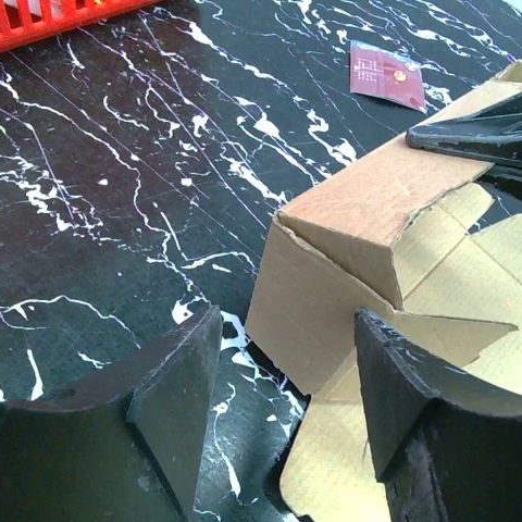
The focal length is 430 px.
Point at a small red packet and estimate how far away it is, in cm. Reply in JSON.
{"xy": [384, 75], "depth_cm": 37.0}
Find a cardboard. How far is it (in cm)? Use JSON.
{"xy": [377, 238], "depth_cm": 12.4}
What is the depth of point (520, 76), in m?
0.258
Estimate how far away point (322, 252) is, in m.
0.142
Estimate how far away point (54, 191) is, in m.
0.241
